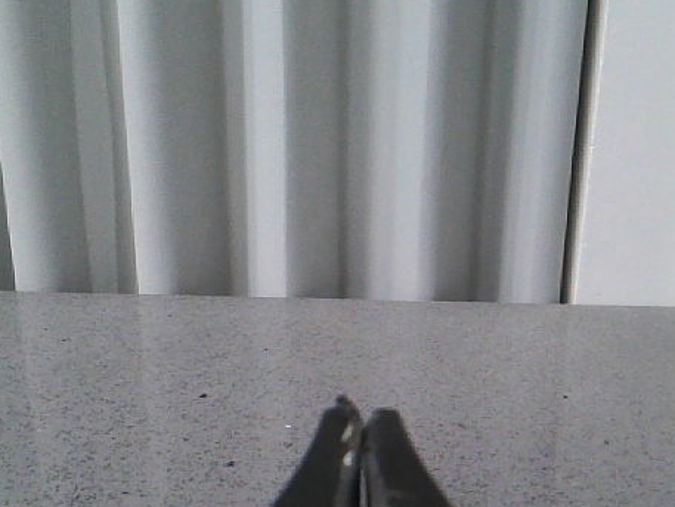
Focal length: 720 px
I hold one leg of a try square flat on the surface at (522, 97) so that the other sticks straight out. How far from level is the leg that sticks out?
roughly 1°
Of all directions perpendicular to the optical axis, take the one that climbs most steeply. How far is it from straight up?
roughly 16°
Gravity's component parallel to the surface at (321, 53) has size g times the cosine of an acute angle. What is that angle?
roughly 1°
